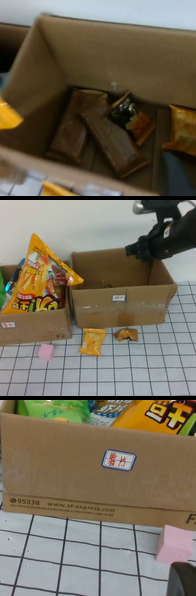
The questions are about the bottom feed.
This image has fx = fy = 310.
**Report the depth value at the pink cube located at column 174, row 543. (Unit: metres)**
Depth: 0.416 m.

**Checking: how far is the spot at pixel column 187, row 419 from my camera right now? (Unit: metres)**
0.469 m or so.

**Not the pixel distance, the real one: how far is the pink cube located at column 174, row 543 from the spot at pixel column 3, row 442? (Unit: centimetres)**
Just about 25.0 cm.

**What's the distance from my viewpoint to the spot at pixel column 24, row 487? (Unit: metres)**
The depth is 0.418 m.

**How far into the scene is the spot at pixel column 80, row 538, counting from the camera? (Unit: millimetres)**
Looks like 437 mm.

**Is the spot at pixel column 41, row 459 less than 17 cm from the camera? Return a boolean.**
False

